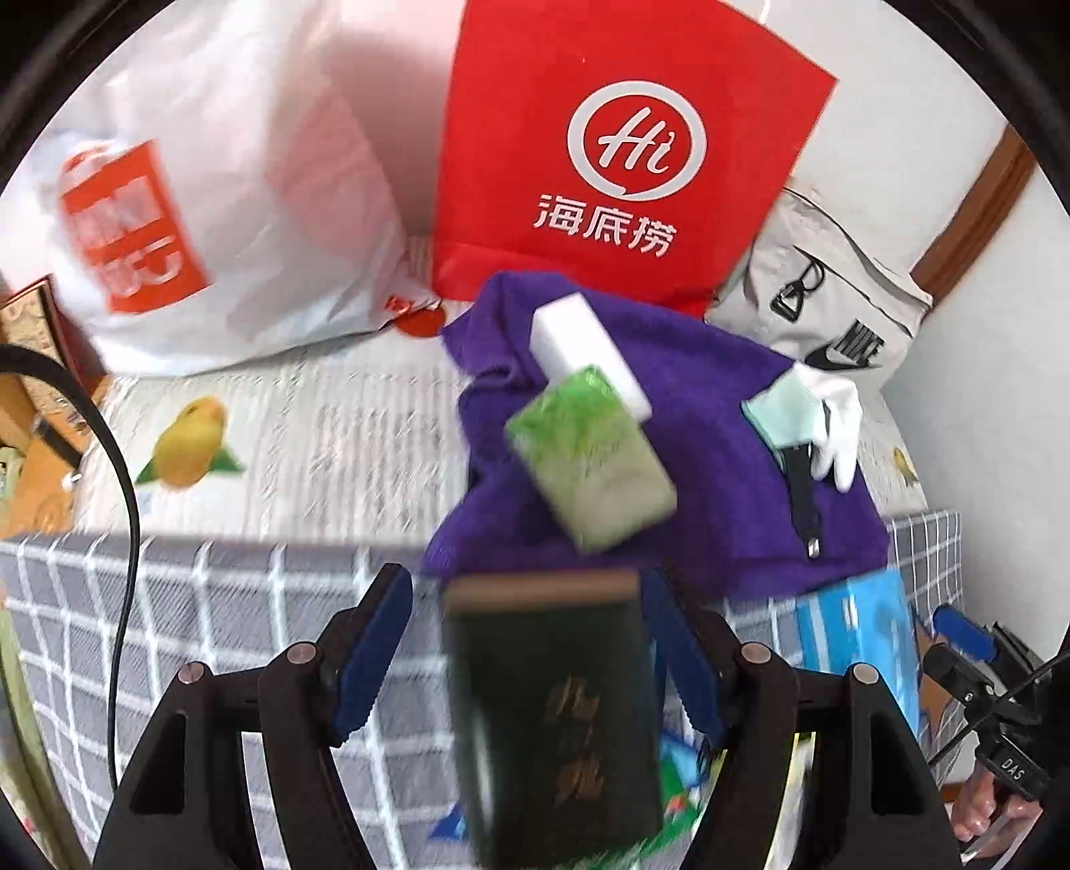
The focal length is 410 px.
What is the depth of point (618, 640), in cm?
14.6
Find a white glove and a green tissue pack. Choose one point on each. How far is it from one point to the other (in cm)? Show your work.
White glove: pixel (837, 445), depth ≈ 26.9 cm
Green tissue pack: pixel (588, 457), depth ≈ 18.3 cm
Offset across the image ≈ 22.9 cm
Depth offset = 26.9 - 18.3 = 8.6 cm
Distance = sqrt(offset across the image^2 + depth offset^2) = sqrt(22.9^2 + 8.6^2) = 24.5 cm
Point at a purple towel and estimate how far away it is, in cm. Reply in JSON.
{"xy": [729, 539], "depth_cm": 24.2}
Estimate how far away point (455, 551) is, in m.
0.169
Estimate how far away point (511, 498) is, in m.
0.188
